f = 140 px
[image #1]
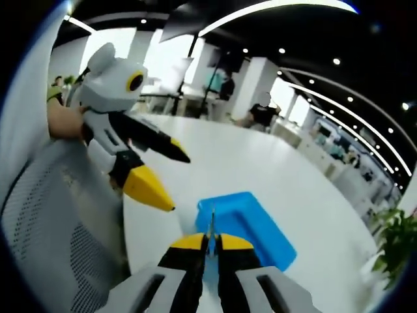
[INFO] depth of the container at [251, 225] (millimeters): 258
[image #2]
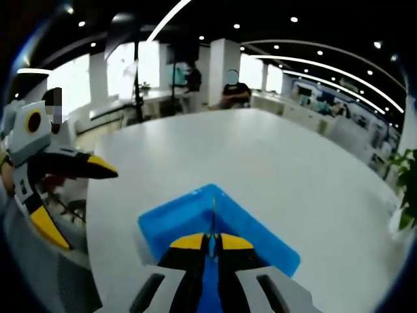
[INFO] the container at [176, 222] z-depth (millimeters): 192
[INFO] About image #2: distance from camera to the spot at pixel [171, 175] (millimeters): 304
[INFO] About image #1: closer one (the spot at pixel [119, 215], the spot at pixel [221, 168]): spot at pixel [119, 215]
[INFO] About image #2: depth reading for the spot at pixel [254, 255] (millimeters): 66
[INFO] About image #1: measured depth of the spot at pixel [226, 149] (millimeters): 541
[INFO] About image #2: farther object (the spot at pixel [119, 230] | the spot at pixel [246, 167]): spot at pixel [246, 167]
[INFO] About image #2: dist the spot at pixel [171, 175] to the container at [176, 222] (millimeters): 135
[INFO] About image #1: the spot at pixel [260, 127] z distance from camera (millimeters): 2235
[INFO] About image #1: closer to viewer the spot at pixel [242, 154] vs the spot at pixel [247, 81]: spot at pixel [242, 154]
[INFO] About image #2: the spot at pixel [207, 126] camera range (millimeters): 586
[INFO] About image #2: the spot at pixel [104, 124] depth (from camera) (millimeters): 2875
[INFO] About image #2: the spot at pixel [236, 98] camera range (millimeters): 2063
